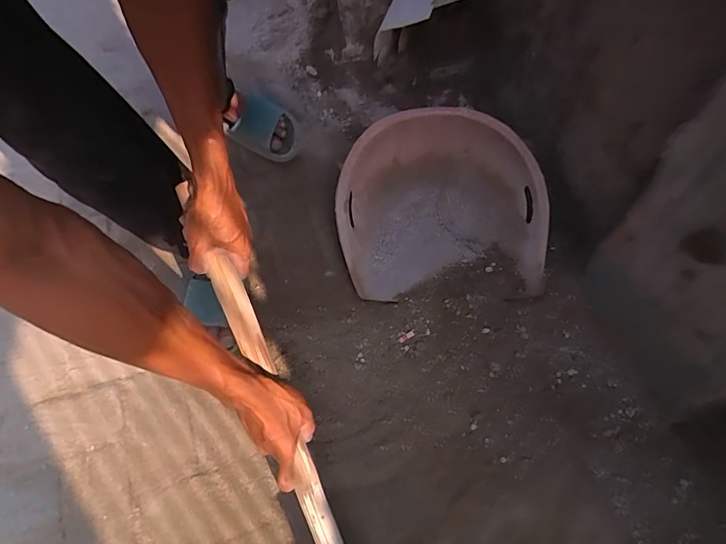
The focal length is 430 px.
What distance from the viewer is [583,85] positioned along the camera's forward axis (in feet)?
2.494

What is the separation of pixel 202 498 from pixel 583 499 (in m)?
0.616

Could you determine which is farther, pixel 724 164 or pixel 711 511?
pixel 711 511

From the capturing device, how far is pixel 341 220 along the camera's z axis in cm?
89.9

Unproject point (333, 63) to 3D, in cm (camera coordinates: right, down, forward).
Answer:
(-8.2, -59.3, 122.4)

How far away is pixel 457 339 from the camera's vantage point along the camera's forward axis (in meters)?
0.842

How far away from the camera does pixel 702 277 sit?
0.582 meters

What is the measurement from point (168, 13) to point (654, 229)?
2.319ft

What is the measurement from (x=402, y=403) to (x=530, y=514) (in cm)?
26.6

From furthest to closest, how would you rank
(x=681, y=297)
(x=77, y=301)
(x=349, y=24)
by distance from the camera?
(x=349, y=24) → (x=681, y=297) → (x=77, y=301)

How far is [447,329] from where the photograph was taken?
2.781 ft

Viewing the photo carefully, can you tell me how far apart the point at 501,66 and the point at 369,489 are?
93.5cm

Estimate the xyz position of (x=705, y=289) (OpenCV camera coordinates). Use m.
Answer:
(0.473, 0.023, 0.585)

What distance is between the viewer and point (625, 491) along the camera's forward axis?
0.716m

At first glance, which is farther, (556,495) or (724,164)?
(556,495)

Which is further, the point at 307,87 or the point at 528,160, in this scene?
the point at 307,87

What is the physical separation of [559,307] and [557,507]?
371 mm

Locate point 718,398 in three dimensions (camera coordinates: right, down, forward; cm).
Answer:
(54.3, 19.3, 64.5)

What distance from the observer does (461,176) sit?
37.56 inches

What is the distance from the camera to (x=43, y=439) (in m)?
0.744

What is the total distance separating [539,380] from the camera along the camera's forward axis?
80.3 cm

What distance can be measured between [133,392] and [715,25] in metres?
1.009

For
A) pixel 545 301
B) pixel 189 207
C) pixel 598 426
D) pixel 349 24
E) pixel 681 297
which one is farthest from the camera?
pixel 349 24
